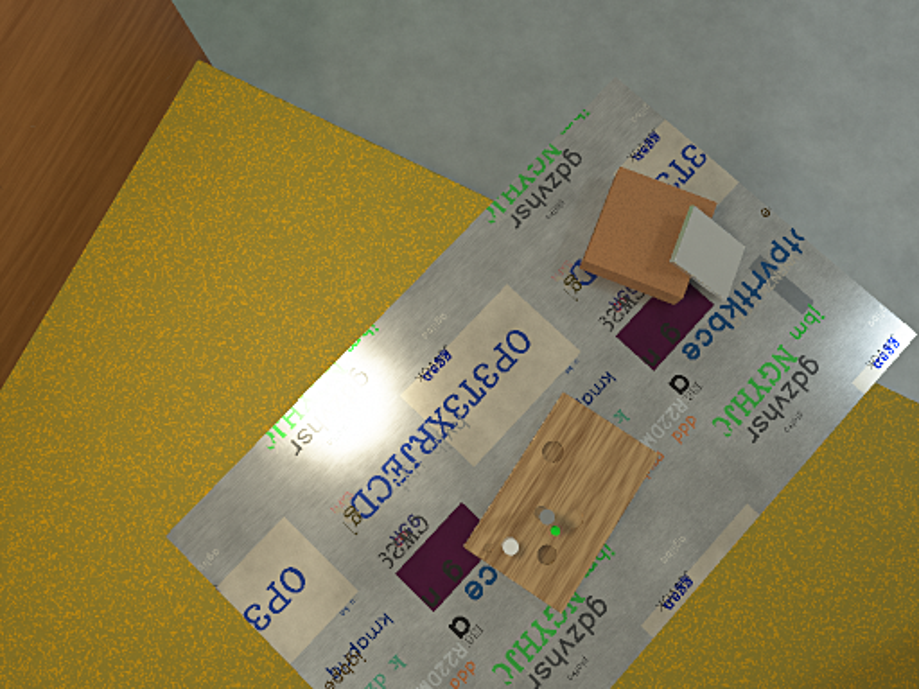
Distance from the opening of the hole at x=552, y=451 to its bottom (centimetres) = 0.8 centimetres
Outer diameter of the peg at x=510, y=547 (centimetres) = 1.4 centimetres
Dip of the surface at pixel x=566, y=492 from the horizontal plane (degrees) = 0 degrees
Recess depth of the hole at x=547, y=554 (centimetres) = 1.0 centimetres
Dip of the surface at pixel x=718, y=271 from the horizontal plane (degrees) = 35 degrees
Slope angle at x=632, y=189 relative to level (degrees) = 0 degrees
